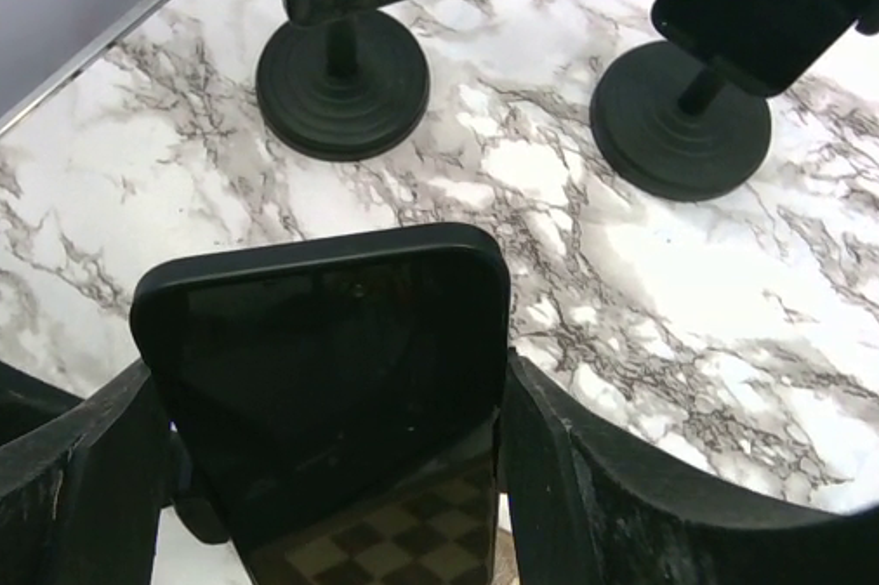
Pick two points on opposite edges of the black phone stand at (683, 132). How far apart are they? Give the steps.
True size ~ 10.7 cm
Edge pixels: (600, 83), (751, 173)
Size in the image = sqrt((751 - 600)**2 + (173 - 83)**2) = 176 px
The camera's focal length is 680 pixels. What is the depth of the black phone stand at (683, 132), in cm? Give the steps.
Depth = focal length * true size / size in the image = 680 * 10.7 / 176 = 41.3 cm
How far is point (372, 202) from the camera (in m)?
0.422
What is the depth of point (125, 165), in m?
0.429
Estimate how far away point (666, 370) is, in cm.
39.0
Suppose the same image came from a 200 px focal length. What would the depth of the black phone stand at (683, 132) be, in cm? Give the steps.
Depth = focal length * true size / size in the image = 200 * 10.7 / 176 = 12.2 cm
